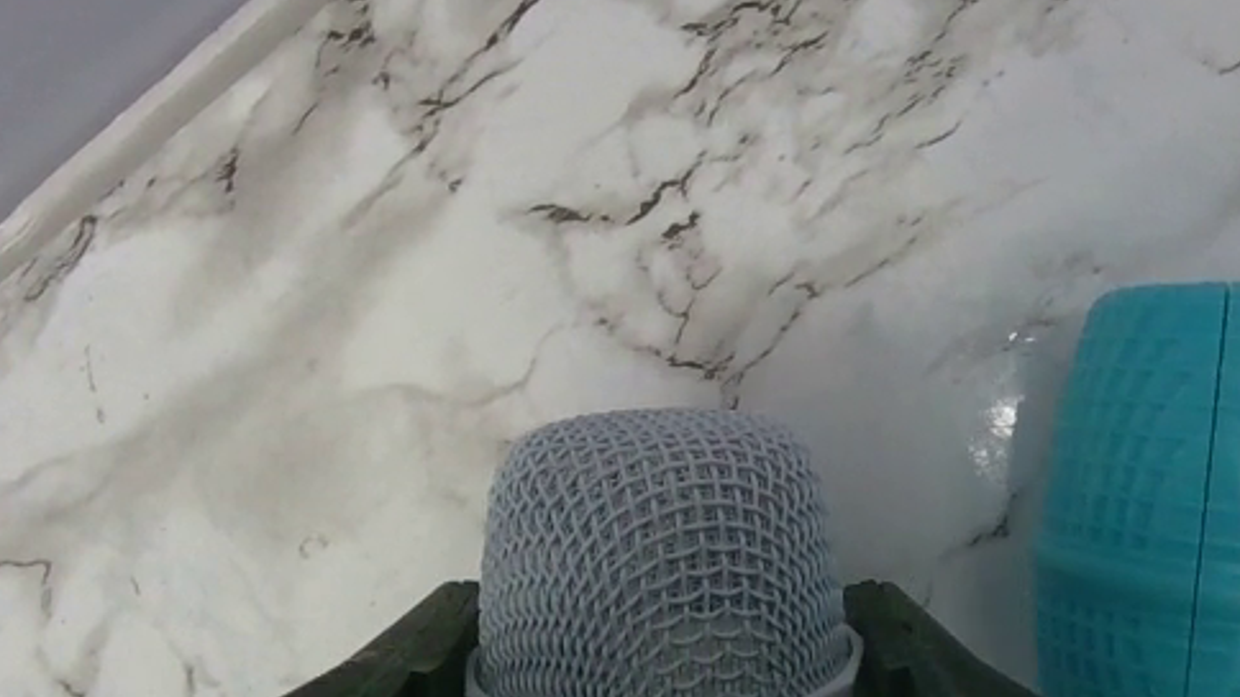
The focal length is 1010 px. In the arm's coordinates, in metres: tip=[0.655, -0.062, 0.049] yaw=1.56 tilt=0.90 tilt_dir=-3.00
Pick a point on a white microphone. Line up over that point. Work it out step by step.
White microphone: pixel (667, 657)
Going straight down, the gripper lands at: (675, 610)
Gap right in the image: about 0.008 m
Gap up in the image: about -0.001 m
Image right, in the arm's axes = (cos(yaw), sin(yaw)) = (cos(1.56), sin(1.56)) = (0.011, 1.000)
Image up, in the arm's axes = (-sin(yaw), cos(yaw)) = (-1.000, 0.011)
Move = gap right * image right + gap up * image up = 0.008 * (0.011, 1.000) + (-0.001) * (-1.000, 0.011) = (0.001, 0.008) m
Goal = tip + move = (0.655, -0.062) + (0.001, 0.008) = (0.656, -0.054) m
Distance to move = sqrt(0.001^2 + 0.008^2) = 0.008 m
Lined up to begin with (within 0.02 m)? 0.008 < 0.02, so yes
